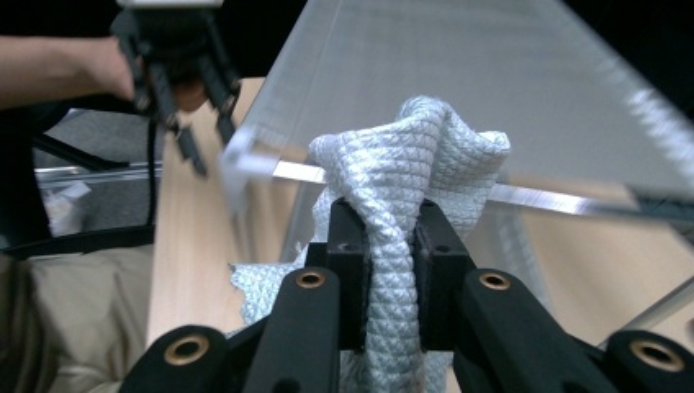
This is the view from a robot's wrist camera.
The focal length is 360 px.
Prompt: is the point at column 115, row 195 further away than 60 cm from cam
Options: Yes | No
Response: Yes

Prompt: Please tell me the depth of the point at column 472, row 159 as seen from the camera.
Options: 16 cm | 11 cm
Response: 11 cm

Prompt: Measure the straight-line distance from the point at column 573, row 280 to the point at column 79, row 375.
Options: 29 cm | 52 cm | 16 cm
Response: 52 cm

